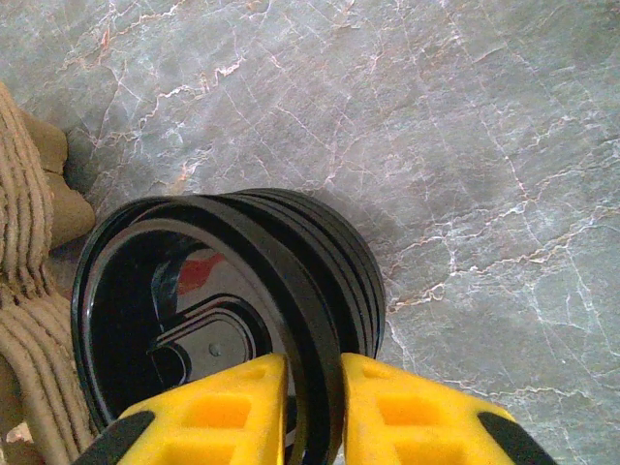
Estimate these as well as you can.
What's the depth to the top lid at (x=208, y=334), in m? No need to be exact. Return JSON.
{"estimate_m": 0.12}
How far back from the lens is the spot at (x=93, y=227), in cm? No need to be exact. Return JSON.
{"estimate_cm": 21}
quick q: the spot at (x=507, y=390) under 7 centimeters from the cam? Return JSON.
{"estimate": false}
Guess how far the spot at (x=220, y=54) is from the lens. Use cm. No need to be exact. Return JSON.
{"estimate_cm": 17}
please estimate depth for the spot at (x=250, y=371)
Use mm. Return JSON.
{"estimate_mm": 80}
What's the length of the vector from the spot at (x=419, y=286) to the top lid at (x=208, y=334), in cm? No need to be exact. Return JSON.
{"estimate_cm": 8}
